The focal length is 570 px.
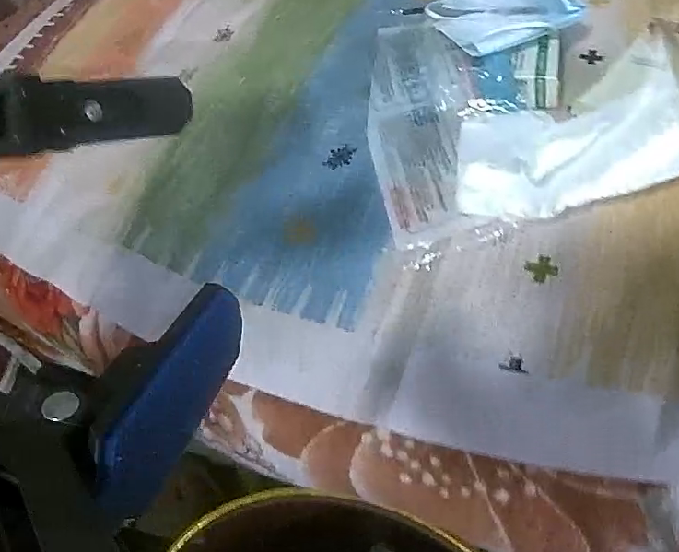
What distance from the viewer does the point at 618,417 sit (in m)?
0.225

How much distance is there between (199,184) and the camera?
1.283 feet

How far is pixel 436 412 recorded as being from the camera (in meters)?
0.259

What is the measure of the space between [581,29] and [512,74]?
91mm

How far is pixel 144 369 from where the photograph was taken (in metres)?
0.093

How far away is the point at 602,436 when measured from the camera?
225mm

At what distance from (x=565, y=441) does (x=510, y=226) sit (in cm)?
11.9

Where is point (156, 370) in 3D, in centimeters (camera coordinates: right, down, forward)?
(-3.2, 1.7, 9.3)

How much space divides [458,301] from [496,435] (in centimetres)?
7.1

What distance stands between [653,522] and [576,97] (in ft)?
0.845

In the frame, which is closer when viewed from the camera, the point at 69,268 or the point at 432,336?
the point at 432,336

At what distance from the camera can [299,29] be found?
45.3cm

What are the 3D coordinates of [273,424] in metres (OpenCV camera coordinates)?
(-0.038, 0.081, 0.299)

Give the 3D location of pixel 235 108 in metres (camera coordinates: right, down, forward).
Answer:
(-0.084, -0.125, 0.423)

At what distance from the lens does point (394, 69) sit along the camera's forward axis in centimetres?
34.0

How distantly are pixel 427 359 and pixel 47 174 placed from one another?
384 millimetres

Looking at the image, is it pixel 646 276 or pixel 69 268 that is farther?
pixel 69 268

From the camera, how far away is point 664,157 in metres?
0.236

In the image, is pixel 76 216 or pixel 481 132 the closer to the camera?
pixel 481 132

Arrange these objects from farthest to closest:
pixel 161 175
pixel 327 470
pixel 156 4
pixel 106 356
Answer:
1. pixel 156 4
2. pixel 161 175
3. pixel 106 356
4. pixel 327 470

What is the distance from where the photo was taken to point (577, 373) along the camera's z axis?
0.793ft

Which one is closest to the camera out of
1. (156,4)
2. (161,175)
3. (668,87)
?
(668,87)

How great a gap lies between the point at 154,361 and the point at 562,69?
337mm
